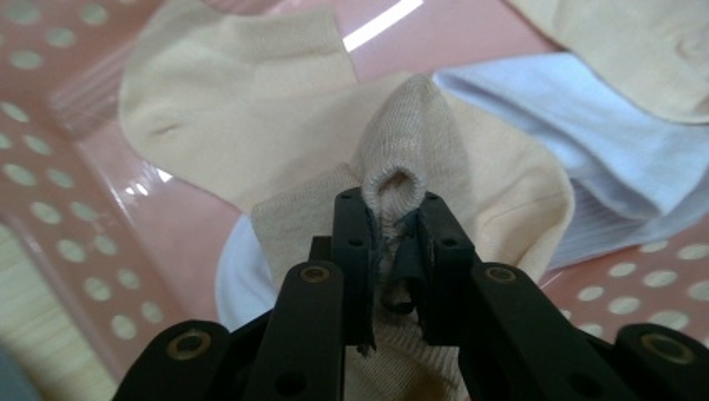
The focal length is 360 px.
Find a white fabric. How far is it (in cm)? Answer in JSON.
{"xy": [634, 156], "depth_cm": 12.5}
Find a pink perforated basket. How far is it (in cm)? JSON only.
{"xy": [121, 229], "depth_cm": 14.6}
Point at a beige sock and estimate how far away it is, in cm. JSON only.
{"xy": [639, 39], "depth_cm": 15.3}
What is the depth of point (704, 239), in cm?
12.2
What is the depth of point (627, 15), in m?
0.154
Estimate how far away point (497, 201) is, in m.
0.128
